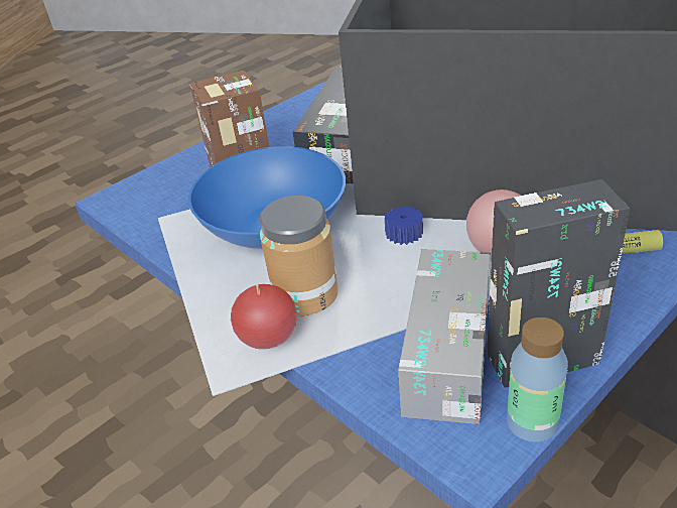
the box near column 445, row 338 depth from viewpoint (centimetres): 59
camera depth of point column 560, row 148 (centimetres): 73
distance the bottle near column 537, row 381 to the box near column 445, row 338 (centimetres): 9
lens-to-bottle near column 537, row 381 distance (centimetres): 53
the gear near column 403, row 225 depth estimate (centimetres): 78
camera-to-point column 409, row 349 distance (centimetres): 58
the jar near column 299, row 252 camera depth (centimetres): 66
